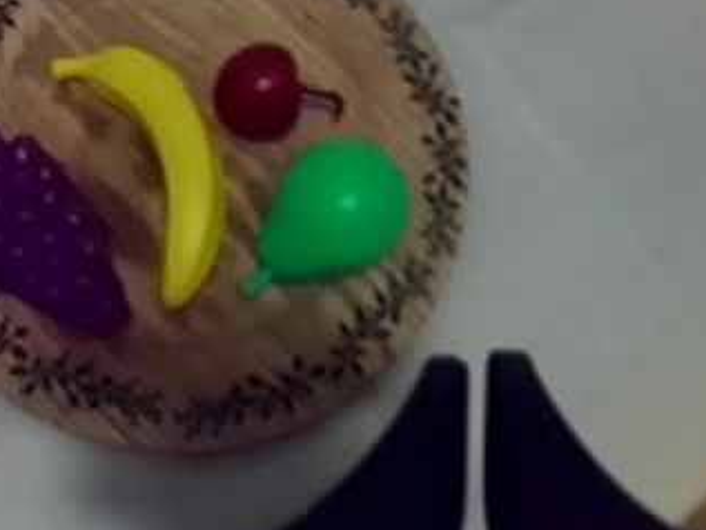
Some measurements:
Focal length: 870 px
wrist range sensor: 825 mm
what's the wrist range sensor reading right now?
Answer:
825 mm
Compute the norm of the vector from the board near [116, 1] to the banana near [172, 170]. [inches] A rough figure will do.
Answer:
5 inches
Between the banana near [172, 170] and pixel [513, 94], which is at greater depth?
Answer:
pixel [513, 94]
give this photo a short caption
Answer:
toy fruit on a round wooden board
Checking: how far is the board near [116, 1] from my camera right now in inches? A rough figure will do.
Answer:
18 inches
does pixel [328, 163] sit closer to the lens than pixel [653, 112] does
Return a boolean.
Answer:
true
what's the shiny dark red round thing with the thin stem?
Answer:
it looks like a toy cherry.
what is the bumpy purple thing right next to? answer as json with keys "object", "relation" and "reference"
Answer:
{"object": "bumpy purple thing", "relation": "next to", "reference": "yellow banana"}
